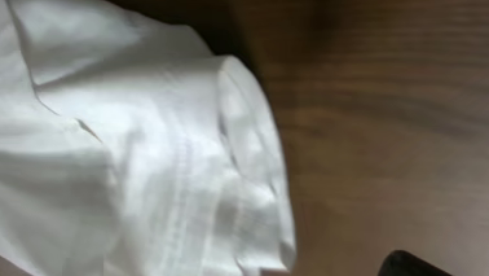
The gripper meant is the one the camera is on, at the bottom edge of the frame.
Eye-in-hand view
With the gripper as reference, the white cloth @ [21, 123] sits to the left.
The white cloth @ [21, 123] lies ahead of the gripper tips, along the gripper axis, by 10 centimeters.
